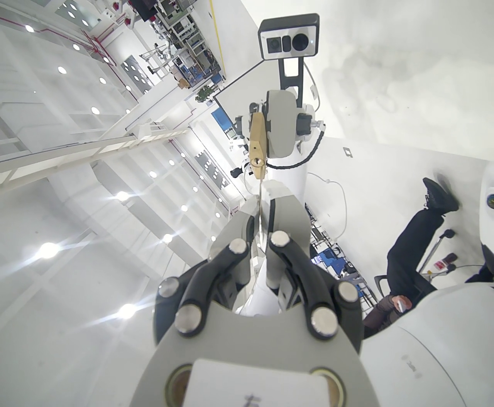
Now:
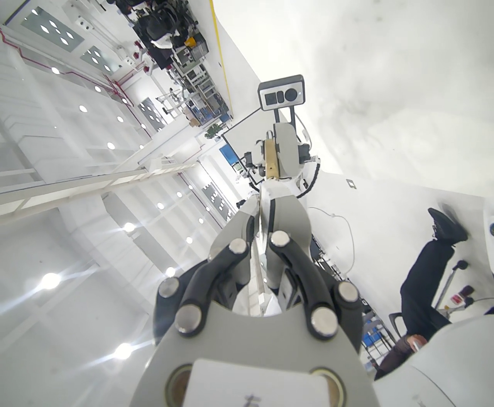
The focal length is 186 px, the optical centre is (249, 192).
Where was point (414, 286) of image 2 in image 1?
[401, 252]
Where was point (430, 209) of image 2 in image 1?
[424, 179]
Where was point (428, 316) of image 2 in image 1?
[412, 280]
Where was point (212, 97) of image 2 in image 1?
[202, 54]
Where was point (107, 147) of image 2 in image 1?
[92, 112]
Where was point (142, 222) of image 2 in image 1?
[135, 191]
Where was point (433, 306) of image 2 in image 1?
[418, 270]
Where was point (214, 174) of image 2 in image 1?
[206, 141]
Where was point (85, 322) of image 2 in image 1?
[88, 288]
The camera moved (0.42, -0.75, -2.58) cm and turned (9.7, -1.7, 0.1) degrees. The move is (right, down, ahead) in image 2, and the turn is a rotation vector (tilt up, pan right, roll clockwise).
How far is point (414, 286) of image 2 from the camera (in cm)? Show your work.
Match in image 1: (401, 252)
Lens distortion: too large to triangulate
Depth ≈ 99.5 cm
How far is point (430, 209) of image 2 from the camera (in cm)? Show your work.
Match in image 1: (424, 179)
Lens distortion: too large to triangulate
Depth ≈ 106.9 cm
